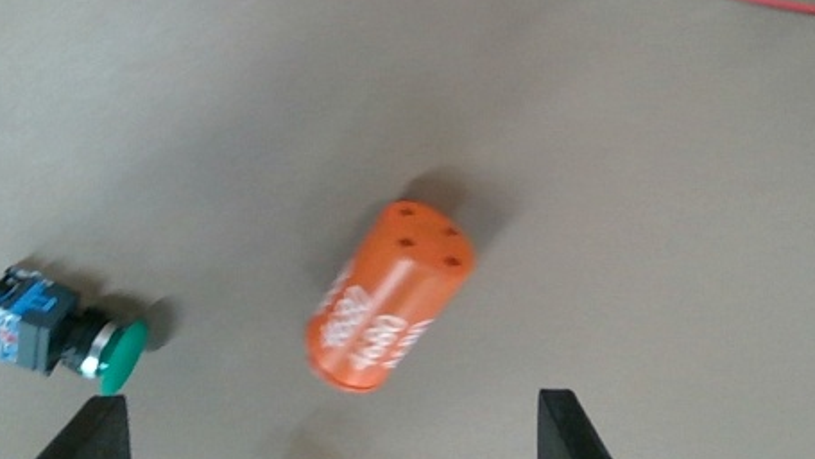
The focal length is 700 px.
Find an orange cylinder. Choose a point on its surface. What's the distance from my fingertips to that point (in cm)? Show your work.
Where the fingertips would meet: at (338, 408), depth ≈ 16.4 cm
Orange cylinder: at (414, 262), depth ≈ 27.6 cm
Forward = object depth - fingertip depth = 27.6 - 16.4 = 11.2 cm
Right of the fingertips ≈ 2.3 cm
Down from the fingertips ≈ -1.6 cm
Straight-line distance = sqrt(forward^2 + right^2 + down^2) = sqrt(11.2^2 + 2.3^2 + (-1.6)^2) = 11.5 cm
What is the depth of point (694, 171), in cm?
28.7
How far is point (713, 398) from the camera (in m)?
0.34
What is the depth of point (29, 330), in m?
0.33
